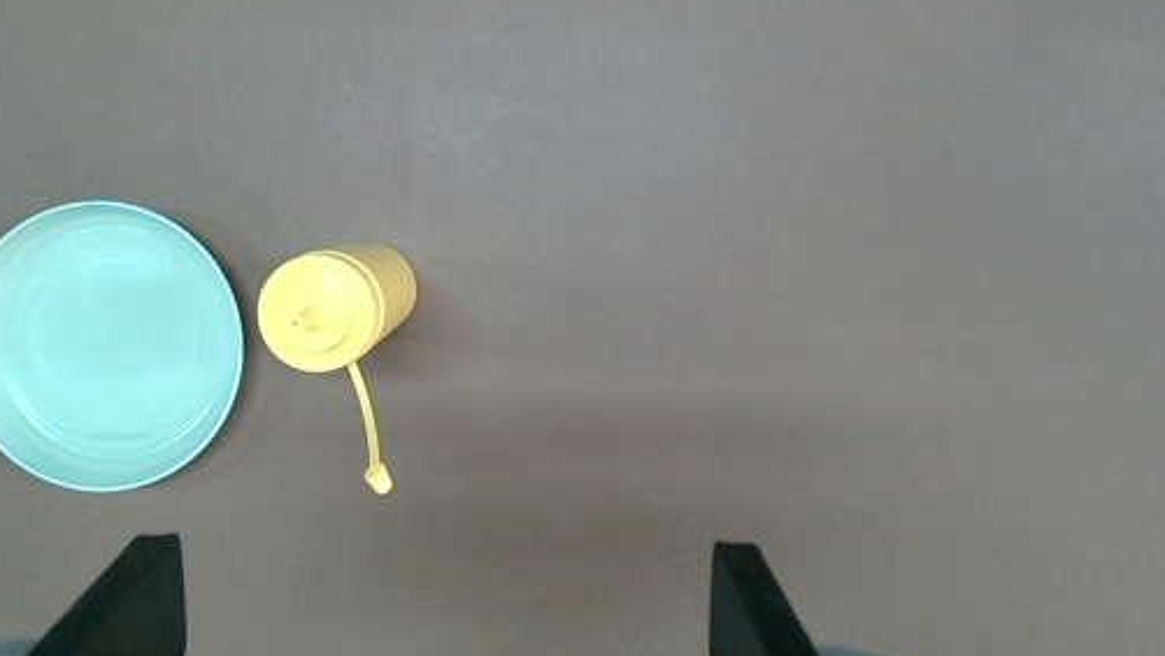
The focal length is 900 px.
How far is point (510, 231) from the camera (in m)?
0.625
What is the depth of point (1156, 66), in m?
0.616
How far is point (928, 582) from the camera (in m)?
0.624
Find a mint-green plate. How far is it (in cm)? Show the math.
Pixel: (98, 324)
Edge pixels: (99, 201), (99, 489)
Size in the image = 489 − 201 = 288 px
True size ≈ 19.8 cm
Distance from the camera = focal length × true size ÷ size in the image = 900 × 19.8 ÷ 288 = 61.9 cm
